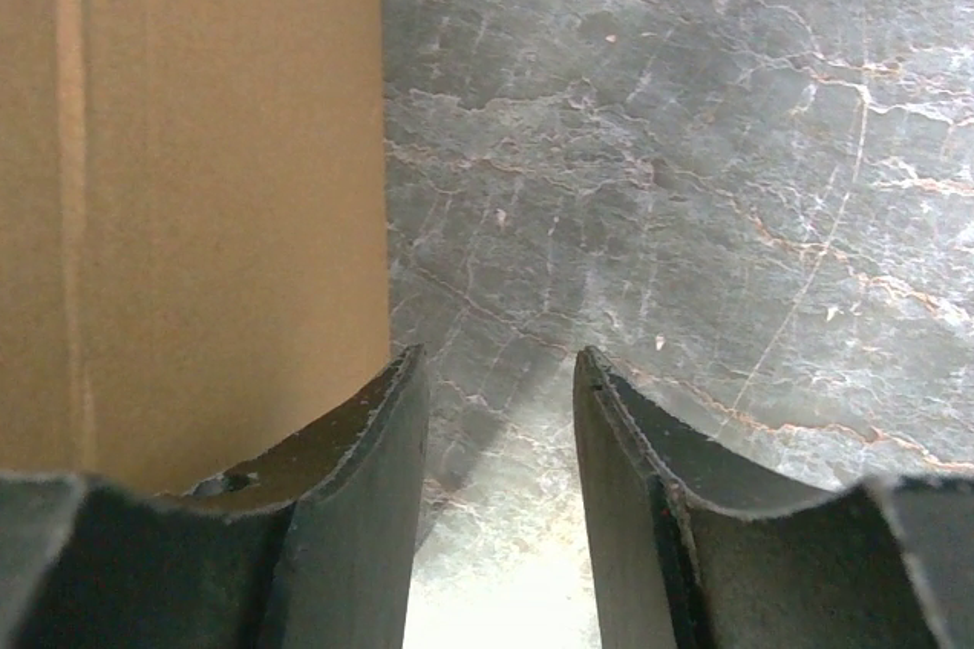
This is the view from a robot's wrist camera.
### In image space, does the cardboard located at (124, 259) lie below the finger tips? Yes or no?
no

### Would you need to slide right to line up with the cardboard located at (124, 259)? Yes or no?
no

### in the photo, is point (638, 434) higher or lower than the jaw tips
lower

